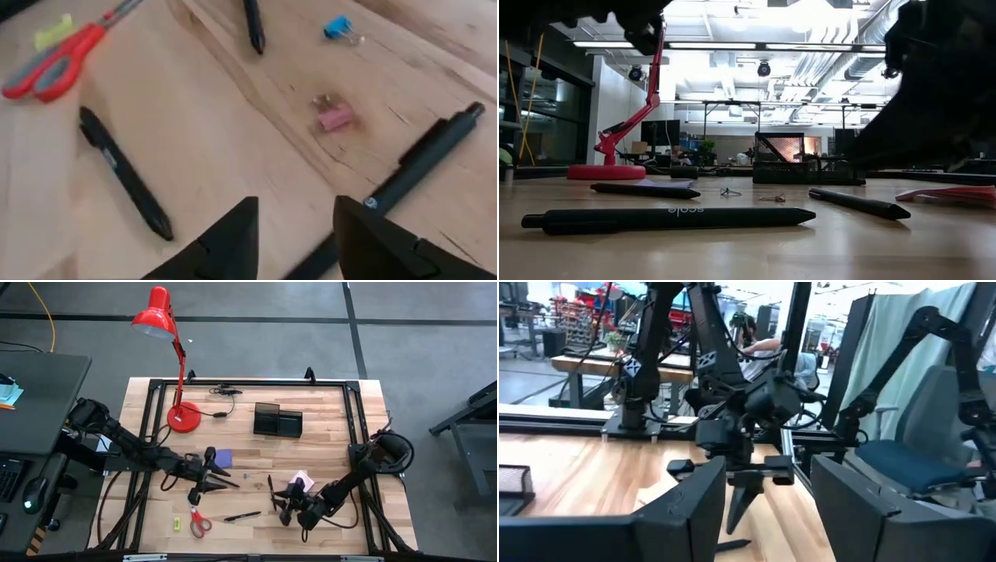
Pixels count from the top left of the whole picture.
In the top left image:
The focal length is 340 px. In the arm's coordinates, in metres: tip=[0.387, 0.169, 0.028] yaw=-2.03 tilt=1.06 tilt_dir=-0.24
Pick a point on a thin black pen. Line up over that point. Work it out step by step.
Thin black pen: pixel (389, 188)
Where the gripper would land: (325, 245)
Gap right in the image ~ 0.028 m
Gap up in the image ~ 0.020 m
Image right, in the arm's axes = (cos(yaw), sin(yaw)) = (cos(-2.03), sin(-2.03)) = (-0.443, -0.896)
Image up, in the arm's axes = (-sin(yaw), cos(yaw)) = (0.896, -0.443)
Move = gap right * image right + gap up * image up = 0.028 * (-0.443, -0.896) + 0.020 * (0.896, -0.443) = (0.006, -0.034) m
Target = tip + move = (0.387, 0.169) + (0.006, -0.034) = (0.393, 0.135) m
Distance to move = sqrt(0.006**2 + (-0.034)**2) = 0.035 m
Lined up to begin with (within 0.02 m)? 0.035 >= 0.02, so no
